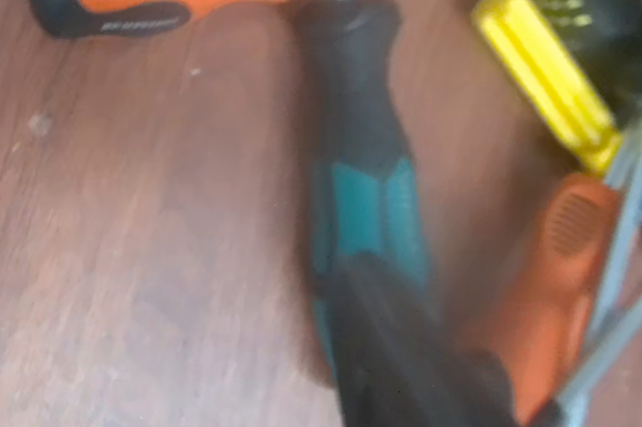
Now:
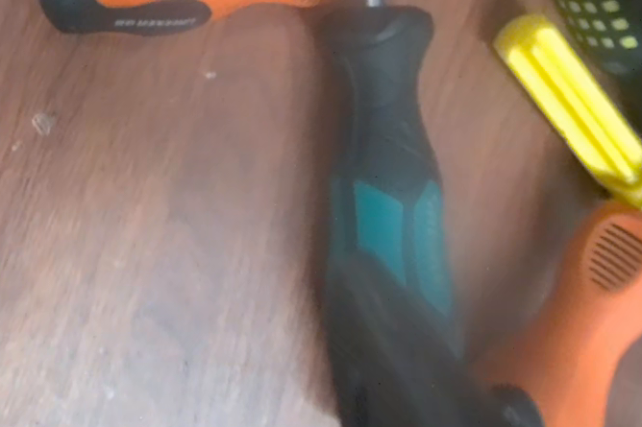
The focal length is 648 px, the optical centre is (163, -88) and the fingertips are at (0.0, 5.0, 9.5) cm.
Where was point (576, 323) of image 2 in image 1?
[541, 288]
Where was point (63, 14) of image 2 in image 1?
[54, 22]
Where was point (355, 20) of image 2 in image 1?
[327, 13]
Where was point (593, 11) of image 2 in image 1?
out of view
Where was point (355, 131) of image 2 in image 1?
[331, 117]
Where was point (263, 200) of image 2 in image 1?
[250, 186]
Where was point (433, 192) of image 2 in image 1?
[406, 168]
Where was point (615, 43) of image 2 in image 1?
[570, 21]
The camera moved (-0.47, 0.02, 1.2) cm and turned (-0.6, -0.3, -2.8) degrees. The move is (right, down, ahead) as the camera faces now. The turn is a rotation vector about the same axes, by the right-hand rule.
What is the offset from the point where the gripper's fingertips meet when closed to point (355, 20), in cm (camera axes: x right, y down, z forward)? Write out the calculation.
Match in image 1: (327, 13)
Lens distortion: small
Without the rotation = (327, 13) rotated by (0.6, 0.3, 2.8) degrees = (325, 14)
Parallax in x = 325 − 355 = -30 px
Pixels from centre = 325 − 163 = 162 px
Depth = (focal length × move right − pixels from centre × move ahead) / parallax = (648 × (-0.47) − 162 × 1.2) / (-30) = (-304.56 − 194.4) / (-30) = -498.96 / (-30) = 16.6 cm
Right of the camera ≈ 4.9 cm
Down from the camera ≈ 2.6 cm
Offset = (right, down, depth) − fingertips = (4.9, 2.6, 16.6) − (0.0, 5.0, 9.5) = (4.9, -2.4, 7.1) cm
Would closing now pinch that exact spot? no
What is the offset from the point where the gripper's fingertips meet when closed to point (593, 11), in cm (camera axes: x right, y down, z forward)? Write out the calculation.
Match in image 1: out of view, so can't triangulate
Depth by eye ≈ 18.4 cm
Right of the camera ≈ 12.3 cm
Down from the camera ≈ 2.6 cm
Offset = (right, down, depth) − fingertips = (12.3, 2.6, 18.4) − (0.0, 5.0, 9.5) = (12.3, -2.4, 8.9) cm
Would closing now pinch that exact spot? no
